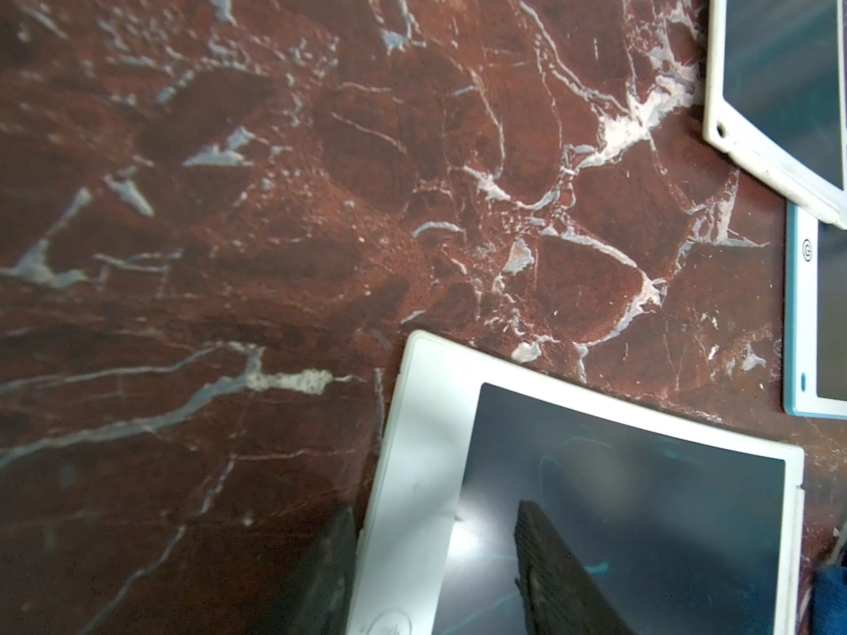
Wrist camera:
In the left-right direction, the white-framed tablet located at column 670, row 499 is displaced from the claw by 0.104 m to the right.
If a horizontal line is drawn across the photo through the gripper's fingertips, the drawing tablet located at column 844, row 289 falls above it.
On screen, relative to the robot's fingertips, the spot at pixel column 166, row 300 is higher.
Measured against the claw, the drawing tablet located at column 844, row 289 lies right.
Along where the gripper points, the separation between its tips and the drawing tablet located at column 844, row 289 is 0.160 m.
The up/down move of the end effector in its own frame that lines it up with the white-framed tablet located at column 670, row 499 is 0.051 m down.
